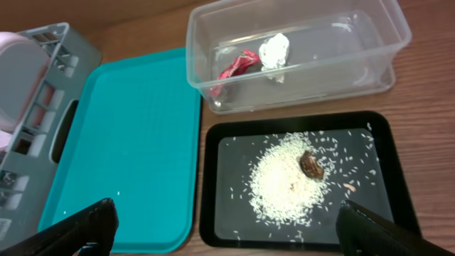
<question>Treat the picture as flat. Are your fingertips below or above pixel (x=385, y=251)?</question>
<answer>above</answer>
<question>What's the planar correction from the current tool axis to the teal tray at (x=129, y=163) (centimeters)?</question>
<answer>left: 18.9; down: 17.8</answer>
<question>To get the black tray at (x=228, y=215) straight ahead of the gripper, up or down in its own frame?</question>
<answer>down</answer>
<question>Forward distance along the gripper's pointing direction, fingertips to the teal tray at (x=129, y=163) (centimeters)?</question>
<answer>30.4</answer>
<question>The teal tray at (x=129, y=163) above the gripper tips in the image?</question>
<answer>yes</answer>
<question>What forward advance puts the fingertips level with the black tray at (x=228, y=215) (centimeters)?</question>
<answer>19.7</answer>
